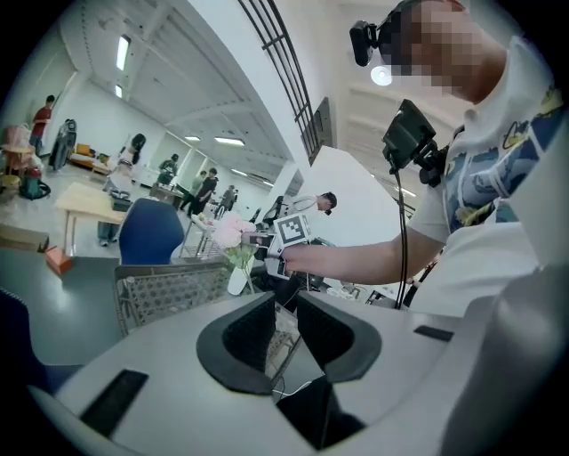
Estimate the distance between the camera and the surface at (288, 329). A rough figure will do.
531 millimeters

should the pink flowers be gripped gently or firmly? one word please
gently

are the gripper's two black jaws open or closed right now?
they're open, with a gap between them.

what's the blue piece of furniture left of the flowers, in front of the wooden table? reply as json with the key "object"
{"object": "chair"}

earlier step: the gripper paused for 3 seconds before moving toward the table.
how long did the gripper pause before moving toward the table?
3 seconds

